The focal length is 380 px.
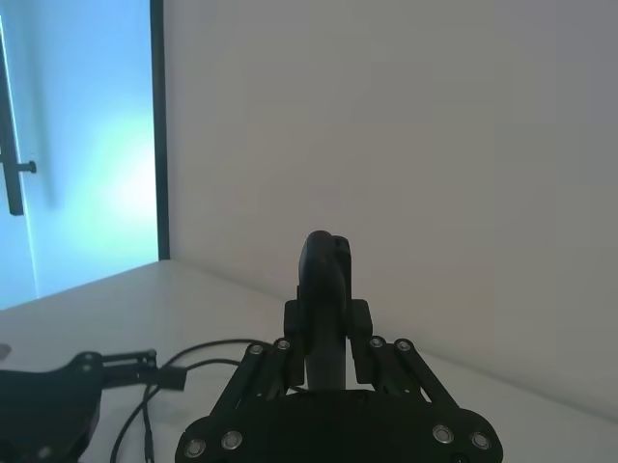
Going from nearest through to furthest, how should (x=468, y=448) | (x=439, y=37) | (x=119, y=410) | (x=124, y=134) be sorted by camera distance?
1. (x=468, y=448)
2. (x=119, y=410)
3. (x=439, y=37)
4. (x=124, y=134)

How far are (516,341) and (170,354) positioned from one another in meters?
0.419

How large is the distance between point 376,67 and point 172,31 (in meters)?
0.387

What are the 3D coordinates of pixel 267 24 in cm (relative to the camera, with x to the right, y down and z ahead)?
(-5.8, -30.5, 55.5)

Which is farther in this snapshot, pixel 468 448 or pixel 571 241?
pixel 571 241

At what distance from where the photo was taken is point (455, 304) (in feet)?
1.613

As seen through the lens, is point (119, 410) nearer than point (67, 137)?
Yes

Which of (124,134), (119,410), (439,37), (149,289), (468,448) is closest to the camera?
(468,448)

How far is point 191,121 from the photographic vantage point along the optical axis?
66.7 cm

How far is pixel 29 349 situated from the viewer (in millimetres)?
435

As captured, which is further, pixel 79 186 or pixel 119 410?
pixel 79 186

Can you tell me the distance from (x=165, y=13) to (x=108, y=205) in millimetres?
431

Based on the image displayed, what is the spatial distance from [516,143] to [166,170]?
0.585 metres

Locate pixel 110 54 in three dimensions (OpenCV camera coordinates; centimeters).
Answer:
(-39.6, -35.8, 75.8)

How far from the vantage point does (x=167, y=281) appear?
0.628 m

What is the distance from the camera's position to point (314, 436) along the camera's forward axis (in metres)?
0.100

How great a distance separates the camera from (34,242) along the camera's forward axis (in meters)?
1.067

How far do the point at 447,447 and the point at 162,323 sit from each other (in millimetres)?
479

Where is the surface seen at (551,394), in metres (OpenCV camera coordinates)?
(0.292, 0.194, 0.450)

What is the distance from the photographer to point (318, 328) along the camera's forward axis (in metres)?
0.156

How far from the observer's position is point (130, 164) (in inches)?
31.13

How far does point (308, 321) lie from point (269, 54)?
0.509 meters

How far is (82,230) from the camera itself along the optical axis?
931 millimetres
